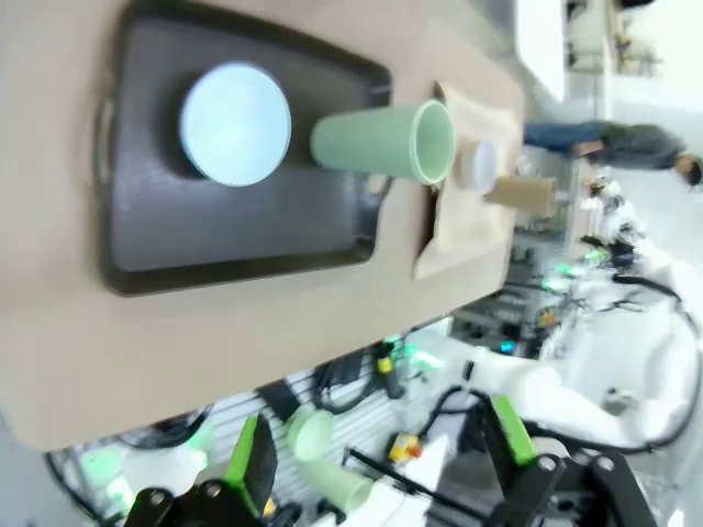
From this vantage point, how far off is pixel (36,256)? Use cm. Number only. 28
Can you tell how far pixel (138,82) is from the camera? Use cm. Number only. 32
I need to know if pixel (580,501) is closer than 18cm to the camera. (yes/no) yes
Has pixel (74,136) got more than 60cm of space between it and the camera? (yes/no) no
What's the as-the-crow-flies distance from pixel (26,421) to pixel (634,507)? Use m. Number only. 0.46
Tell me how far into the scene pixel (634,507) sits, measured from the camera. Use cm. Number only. 6
